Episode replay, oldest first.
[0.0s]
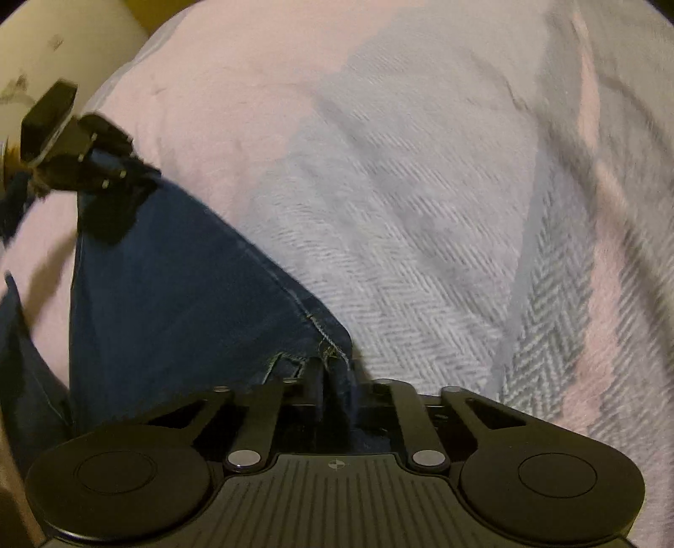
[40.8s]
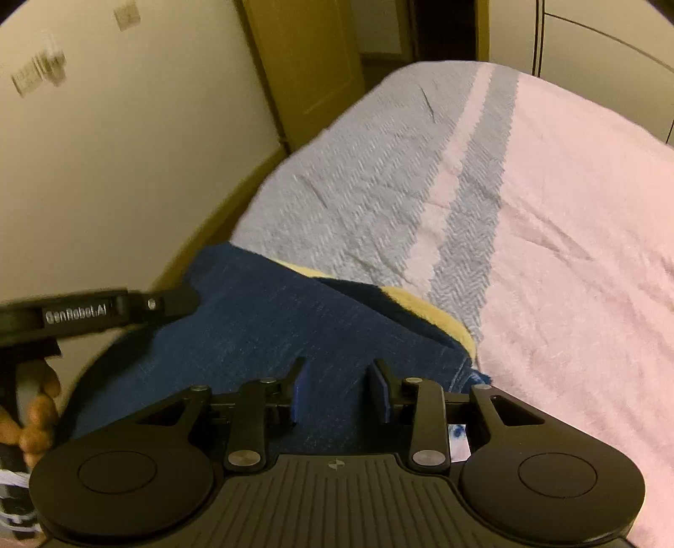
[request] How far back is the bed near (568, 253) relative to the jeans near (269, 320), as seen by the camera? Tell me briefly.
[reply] My estimate is 17.6 cm.
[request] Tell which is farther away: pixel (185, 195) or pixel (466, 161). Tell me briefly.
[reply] Pixel (185, 195), it's more distant.
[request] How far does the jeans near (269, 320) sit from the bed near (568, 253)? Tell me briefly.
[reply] Best guess: 39.3 cm.
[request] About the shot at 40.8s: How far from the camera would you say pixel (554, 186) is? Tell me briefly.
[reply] I'd estimate 39.5 cm.
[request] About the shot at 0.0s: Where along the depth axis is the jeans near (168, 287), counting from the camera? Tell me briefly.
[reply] Close to 19.8 cm.
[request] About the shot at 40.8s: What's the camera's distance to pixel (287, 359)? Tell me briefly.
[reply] I'd estimate 14.6 cm.
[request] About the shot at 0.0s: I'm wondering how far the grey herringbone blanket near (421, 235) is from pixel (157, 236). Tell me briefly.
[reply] Somewhere around 19.4 cm.
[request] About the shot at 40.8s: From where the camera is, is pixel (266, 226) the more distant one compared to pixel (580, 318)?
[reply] yes
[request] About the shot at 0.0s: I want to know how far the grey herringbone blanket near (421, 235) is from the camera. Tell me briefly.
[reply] 18.1 cm or so.
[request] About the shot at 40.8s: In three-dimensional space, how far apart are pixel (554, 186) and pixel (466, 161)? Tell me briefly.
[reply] Approximately 15.2 cm.
